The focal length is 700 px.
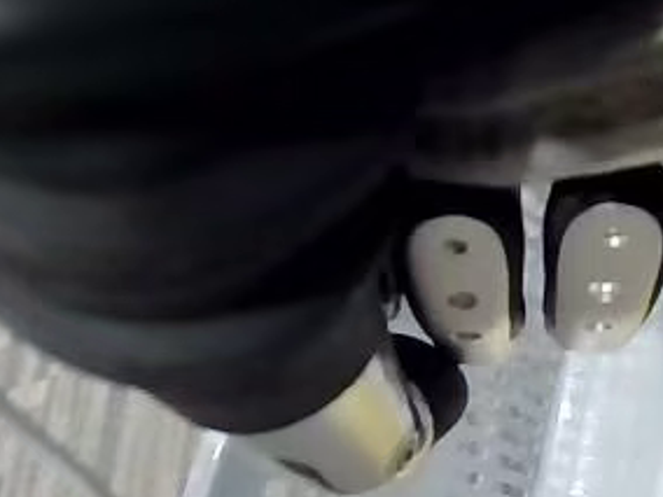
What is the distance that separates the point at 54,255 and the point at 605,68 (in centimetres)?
4.8

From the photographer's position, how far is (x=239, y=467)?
0.220 m

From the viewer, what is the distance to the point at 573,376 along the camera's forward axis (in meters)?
0.337

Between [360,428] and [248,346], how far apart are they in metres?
0.027

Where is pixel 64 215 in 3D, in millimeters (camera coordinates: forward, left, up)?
(61, 20, 2)

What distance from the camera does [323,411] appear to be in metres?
0.089

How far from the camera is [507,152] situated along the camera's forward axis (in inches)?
2.73

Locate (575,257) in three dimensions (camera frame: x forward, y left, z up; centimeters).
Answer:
(9.1, -3.2, -0.1)

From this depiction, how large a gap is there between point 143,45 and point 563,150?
1.45 inches

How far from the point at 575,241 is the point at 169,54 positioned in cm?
5.6

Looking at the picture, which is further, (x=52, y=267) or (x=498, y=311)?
(x=498, y=311)

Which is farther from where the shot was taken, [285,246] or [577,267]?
[577,267]

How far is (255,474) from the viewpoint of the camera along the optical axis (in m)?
0.224

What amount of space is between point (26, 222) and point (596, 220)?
0.197 feet

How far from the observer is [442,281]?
9.3 centimetres

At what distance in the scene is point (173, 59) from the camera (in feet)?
0.169

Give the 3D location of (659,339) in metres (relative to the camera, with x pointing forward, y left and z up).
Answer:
(0.317, -0.157, -0.042)

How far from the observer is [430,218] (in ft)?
0.268

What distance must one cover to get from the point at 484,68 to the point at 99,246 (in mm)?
36

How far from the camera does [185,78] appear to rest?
0.053 m
